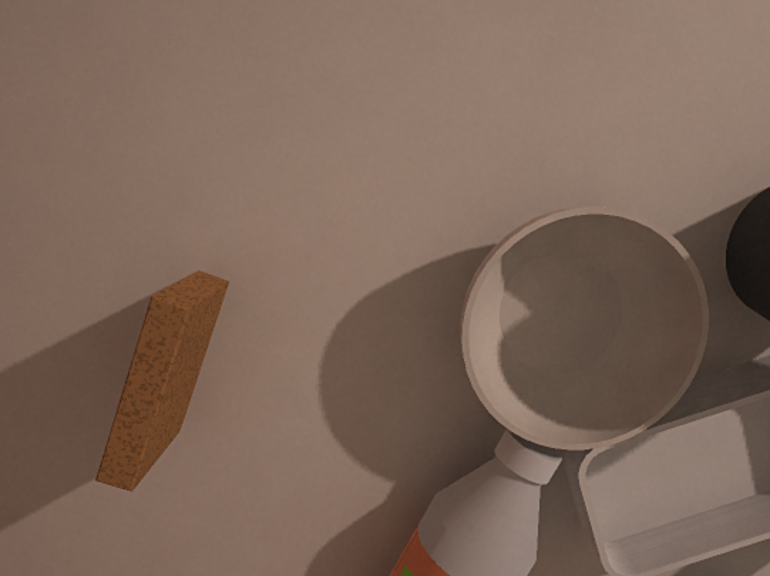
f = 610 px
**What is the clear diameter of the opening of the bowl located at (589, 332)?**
10.4 centimetres

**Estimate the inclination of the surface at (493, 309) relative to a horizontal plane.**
37°

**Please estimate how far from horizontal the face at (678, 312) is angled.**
73°

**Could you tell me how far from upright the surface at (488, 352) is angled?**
43°

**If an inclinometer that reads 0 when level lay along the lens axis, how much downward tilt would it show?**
79°

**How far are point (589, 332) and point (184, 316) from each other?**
19.1 centimetres

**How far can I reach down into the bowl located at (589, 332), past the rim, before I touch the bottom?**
4.1 centimetres

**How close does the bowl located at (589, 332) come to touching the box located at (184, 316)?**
10.9 centimetres

